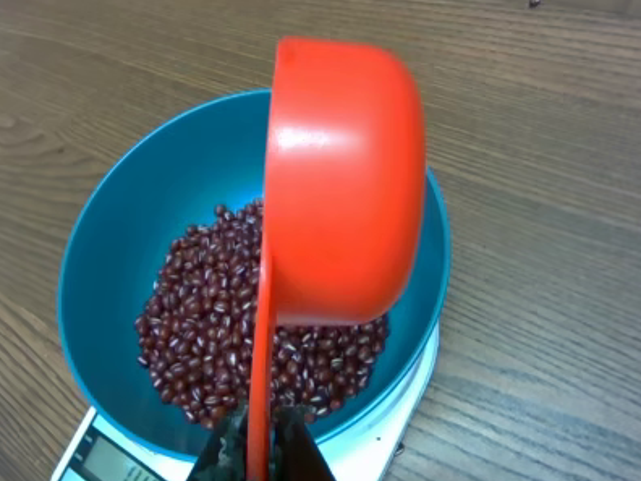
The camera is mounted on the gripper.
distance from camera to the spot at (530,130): 34.2 cm
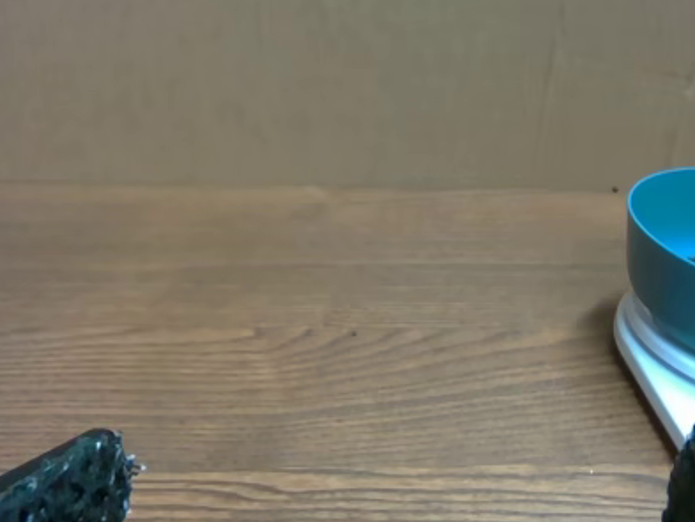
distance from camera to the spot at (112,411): 34.8 cm
